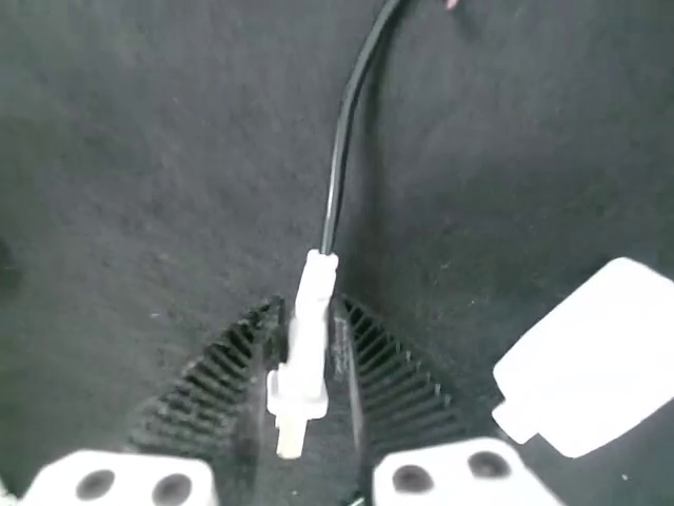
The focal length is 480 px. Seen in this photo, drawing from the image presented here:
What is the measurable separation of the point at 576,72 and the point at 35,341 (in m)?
0.167

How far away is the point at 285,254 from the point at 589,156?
82 millimetres

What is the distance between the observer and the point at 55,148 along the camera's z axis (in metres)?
0.128

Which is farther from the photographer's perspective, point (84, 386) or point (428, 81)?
point (84, 386)

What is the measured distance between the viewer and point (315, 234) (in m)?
0.131

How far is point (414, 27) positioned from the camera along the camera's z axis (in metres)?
0.116

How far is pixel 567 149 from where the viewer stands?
12.1 cm

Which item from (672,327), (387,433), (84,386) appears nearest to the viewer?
(387,433)

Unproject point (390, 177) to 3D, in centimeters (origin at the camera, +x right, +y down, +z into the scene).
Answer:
(1.6, -1.8, 12.6)

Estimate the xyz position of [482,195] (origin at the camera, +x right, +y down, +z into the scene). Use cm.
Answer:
(4.0, -1.3, 12.5)

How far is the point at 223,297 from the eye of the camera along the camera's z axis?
5.41 inches

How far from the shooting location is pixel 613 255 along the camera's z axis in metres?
0.127

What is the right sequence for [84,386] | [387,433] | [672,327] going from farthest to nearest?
[84,386]
[672,327]
[387,433]

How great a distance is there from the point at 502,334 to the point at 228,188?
8.7 cm

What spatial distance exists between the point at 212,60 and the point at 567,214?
0.099 m

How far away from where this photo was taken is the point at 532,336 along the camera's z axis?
13.3cm

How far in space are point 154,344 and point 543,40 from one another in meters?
0.133

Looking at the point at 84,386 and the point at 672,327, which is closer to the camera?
the point at 672,327

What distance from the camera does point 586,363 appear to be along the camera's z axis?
12.3 cm

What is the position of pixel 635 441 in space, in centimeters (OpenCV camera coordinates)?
(9.0, 5.8, 14.2)

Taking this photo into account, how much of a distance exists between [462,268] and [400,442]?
0.197ft

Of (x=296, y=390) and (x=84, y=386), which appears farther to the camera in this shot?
(x=84, y=386)

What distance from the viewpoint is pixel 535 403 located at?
12.8 centimetres
